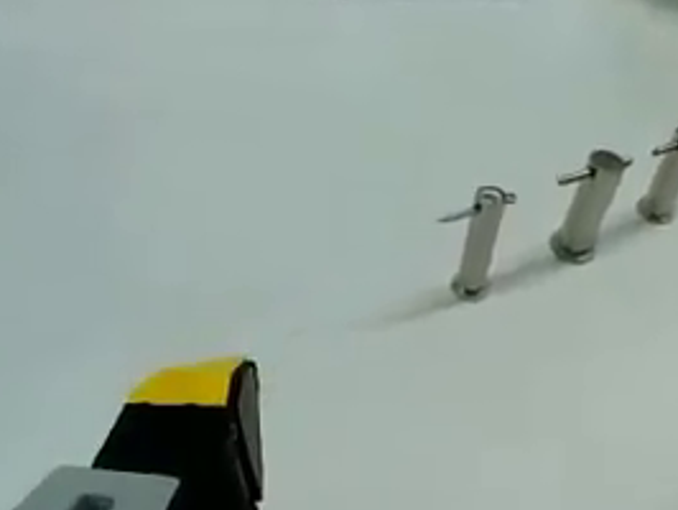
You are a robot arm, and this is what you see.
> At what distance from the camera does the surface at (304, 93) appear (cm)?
about 38.9 cm
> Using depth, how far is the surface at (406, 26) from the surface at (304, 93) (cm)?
about 15.9 cm
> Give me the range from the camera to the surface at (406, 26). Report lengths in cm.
about 47.9 cm
